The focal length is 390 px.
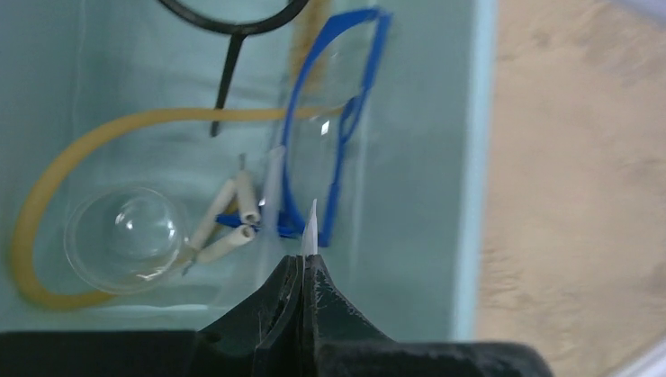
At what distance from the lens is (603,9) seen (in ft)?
1.408

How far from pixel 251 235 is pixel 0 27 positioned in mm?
152

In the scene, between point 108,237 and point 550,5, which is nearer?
point 108,237

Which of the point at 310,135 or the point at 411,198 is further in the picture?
the point at 310,135

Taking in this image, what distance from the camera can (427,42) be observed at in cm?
22.0

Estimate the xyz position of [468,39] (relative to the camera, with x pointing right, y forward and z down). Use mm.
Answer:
(65, 189, -72)

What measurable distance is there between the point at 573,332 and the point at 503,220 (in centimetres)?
15.8

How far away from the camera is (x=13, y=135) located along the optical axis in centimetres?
15.2

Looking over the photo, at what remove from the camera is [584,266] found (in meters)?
0.418

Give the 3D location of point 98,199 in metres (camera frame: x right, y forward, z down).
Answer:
(-0.152, 0.245, 0.007)

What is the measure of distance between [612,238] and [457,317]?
14.13 inches

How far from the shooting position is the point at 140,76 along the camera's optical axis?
25.9cm

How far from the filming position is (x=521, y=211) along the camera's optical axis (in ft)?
1.266

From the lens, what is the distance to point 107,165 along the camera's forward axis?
9.87 inches

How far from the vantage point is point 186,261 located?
26.7 centimetres

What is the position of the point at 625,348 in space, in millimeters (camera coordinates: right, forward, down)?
(337, 443, 185)

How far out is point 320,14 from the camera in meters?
0.252

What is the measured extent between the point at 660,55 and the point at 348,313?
569 millimetres

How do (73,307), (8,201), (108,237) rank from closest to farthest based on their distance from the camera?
1. (8,201)
2. (73,307)
3. (108,237)

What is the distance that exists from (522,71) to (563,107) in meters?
0.065

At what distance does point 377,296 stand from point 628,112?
395 millimetres

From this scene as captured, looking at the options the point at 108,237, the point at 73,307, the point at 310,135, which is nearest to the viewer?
the point at 73,307

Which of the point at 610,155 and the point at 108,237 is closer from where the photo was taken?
the point at 108,237
